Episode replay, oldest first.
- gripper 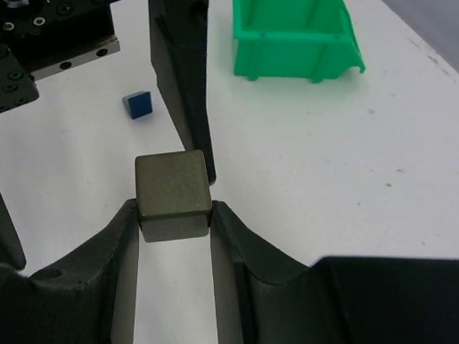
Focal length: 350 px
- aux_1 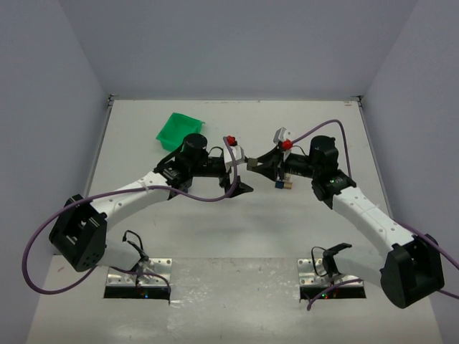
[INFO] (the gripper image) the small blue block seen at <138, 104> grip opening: 3 cm
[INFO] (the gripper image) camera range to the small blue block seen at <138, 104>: 44 cm
